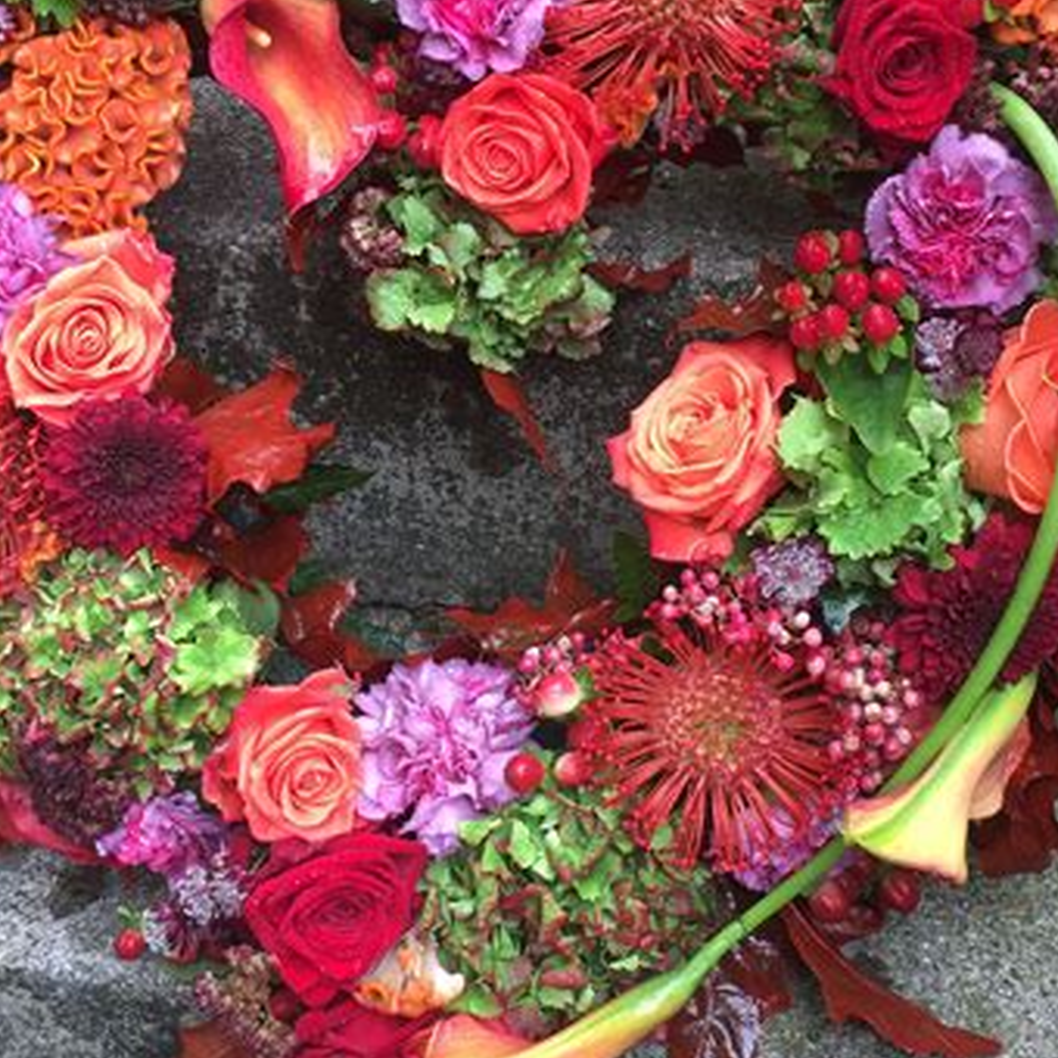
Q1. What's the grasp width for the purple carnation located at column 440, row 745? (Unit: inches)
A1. Best guess: 2.4 inches.

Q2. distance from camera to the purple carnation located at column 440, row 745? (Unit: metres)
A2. 0.841 metres, roughly.

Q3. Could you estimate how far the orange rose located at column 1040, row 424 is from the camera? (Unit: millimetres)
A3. That's 806 millimetres.

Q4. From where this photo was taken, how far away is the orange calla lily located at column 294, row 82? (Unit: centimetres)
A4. About 86.1 centimetres from the camera.

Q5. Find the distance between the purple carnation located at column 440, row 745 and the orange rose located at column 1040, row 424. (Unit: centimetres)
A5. They're about 22.8 centimetres apart.

